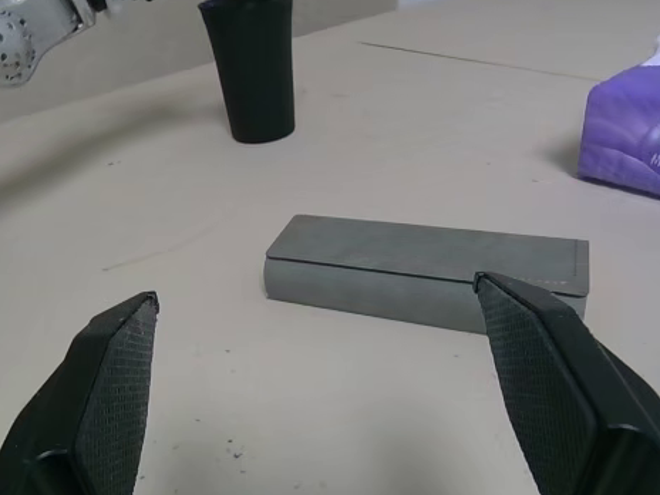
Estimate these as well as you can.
[request] What distance is the case at (424, 268) from the camera at, in inches? A rough figure will do. Answer in a sentence.
[reply] The depth at the case at (424, 268) is 11 inches.
[request] Which is further off, the spot at (629, 303) or the spot at (22, 70)? Answer in a sentence.
[reply] Of the pair the spot at (629, 303) and the spot at (22, 70), the one farther out is the spot at (22, 70).
[request] What depth would a depth sensor at the camera report for the spot at (138, 219), in inches? A rough figure will do. Answer in a sentence.
[reply] By my estimate, the spot at (138, 219) is 16 inches from the camera.
[request] what depth is the spot at (332, 229) at
Report lengths in inches. A rough figure will do. Answer in a sentence.
[reply] By my estimate, the spot at (332, 229) is 12 inches from the camera.
[request] How far is it from the case at (424, 268) over to the spot at (319, 286), in inches? A rough figure will do. Answer in a sentence.
[reply] Measured in 3D, the distance from the case at (424, 268) to the spot at (319, 286) is 2 inches.
[request] What distance is the spot at (384, 265) from the camera at, in inches? A rough figure will do. Answer in a sentence.
[reply] From where the picture was taken, the spot at (384, 265) is about 11 inches away.
[request] What distance is the spot at (319, 286) from the camera at, in inches? A rough figure will do. Answer in a sentence.
[reply] The depth at the spot at (319, 286) is 11 inches.
[request] What depth would a depth sensor at the camera report for the spot at (495, 0), in inches? A rough figure will do. Answer in a sentence.
[reply] The camera is separated from the spot at (495, 0) by 38 inches.
